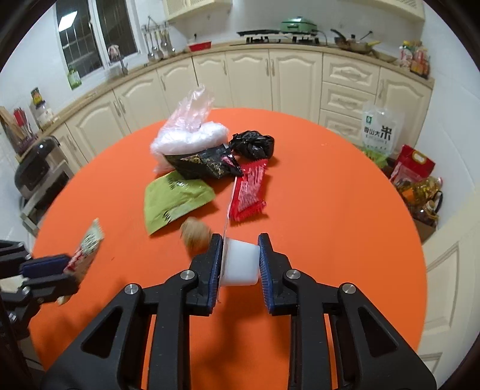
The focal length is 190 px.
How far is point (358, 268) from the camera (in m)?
0.11
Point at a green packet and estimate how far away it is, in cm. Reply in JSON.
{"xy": [174, 201], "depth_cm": 16.6}
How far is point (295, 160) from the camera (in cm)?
20.7
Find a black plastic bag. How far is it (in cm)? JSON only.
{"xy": [253, 144], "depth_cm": 20.3}
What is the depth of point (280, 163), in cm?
20.5
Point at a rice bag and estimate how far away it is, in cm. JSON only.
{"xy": [378, 129], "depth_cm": 92.3}
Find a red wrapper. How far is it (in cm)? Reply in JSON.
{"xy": [249, 192], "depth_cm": 17.1}
